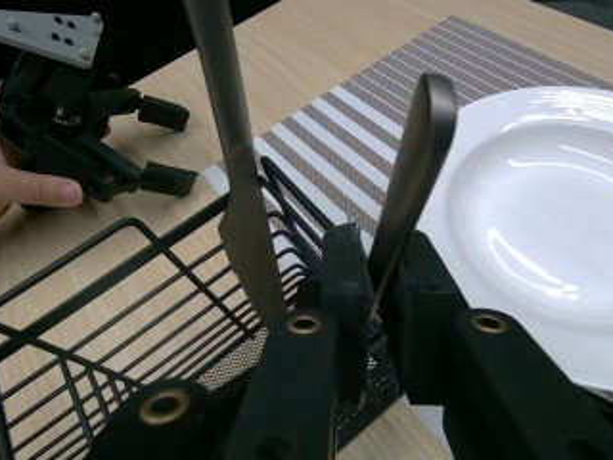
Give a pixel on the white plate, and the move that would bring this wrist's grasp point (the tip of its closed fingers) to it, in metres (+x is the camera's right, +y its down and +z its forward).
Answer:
(598,221), offset (0.170, -0.012, 0.141)

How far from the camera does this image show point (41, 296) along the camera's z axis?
31.7cm

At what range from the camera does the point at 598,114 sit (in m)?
0.270

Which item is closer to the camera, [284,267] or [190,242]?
[284,267]

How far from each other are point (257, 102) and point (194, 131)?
0.210ft

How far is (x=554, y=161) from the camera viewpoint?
281 mm

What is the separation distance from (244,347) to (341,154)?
16.8cm

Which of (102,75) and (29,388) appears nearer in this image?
(29,388)

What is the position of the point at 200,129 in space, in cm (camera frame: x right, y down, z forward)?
(-9.7, -9.3, 39.0)

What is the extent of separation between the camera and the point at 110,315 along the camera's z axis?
0.977 ft

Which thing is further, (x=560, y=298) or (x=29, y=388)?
(x=29, y=388)

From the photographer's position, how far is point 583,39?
0.360 metres

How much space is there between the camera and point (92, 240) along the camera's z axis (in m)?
0.136

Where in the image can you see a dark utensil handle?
(416, 163)

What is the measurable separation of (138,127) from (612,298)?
405mm

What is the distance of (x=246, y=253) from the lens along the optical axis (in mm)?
171

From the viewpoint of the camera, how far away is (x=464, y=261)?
0.789ft

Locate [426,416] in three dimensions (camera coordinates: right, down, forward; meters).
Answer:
(0.065, 0.101, 0.221)

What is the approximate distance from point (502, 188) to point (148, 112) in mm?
295
